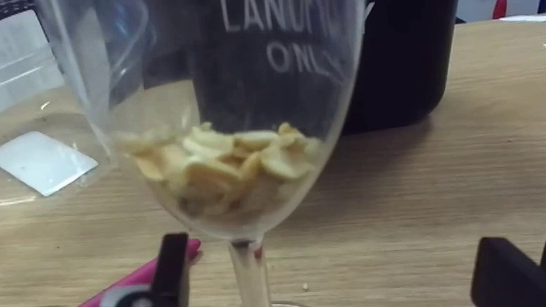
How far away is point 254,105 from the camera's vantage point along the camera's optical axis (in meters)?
0.122

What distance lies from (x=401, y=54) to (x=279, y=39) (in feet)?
0.811

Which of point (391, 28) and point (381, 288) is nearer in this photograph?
point (381, 288)

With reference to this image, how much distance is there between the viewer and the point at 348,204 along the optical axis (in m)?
0.331

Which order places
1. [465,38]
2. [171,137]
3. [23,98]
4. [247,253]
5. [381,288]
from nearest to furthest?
[171,137], [247,253], [381,288], [23,98], [465,38]

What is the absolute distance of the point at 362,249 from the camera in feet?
0.975

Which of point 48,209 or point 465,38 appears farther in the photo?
point 465,38

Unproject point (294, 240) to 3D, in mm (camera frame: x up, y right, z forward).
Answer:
(-52, 13, 309)

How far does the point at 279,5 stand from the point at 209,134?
0.033 m

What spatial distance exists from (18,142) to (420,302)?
14.00 inches

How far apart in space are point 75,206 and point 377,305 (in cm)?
21.7

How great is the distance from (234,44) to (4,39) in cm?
41.3

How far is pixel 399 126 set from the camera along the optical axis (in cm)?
39.0

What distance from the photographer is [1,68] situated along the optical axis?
0.288 metres

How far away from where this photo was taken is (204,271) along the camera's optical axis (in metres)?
0.295

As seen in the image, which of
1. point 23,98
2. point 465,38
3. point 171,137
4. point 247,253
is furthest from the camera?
point 465,38

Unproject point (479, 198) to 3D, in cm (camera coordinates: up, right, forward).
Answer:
(-2.7, 12.2, 32.2)

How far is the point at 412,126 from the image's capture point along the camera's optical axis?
0.393 m

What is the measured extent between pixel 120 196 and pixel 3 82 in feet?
0.362

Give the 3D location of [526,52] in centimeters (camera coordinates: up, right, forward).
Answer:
(8.4, 21.2, 46.6)

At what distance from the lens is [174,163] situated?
4.91 inches

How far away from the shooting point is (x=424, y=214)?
31.6 centimetres

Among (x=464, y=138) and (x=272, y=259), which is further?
(x=464, y=138)
